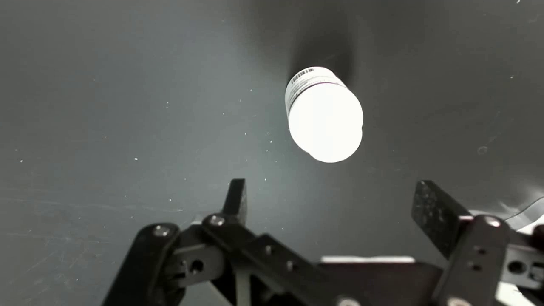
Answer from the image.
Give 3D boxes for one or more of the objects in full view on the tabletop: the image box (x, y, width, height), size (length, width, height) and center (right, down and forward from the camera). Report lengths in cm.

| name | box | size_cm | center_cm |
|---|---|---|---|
| white pill bottle | [285, 67, 78, 96] | [5.0, 5.0, 10.0] | [3.7, -3.8, 25.5] |

